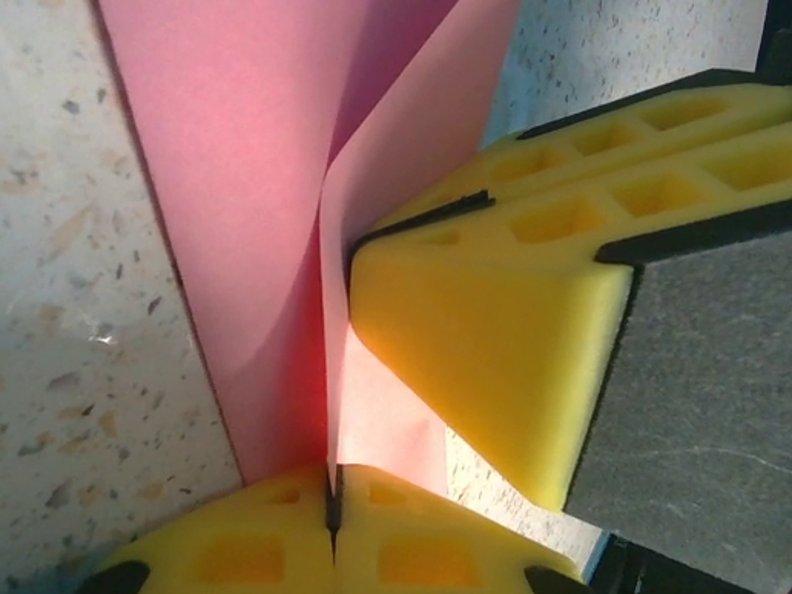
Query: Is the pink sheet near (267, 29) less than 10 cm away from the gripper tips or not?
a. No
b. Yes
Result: b
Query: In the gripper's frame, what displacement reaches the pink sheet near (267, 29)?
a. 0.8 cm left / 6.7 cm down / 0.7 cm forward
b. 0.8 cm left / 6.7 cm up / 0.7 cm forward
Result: b
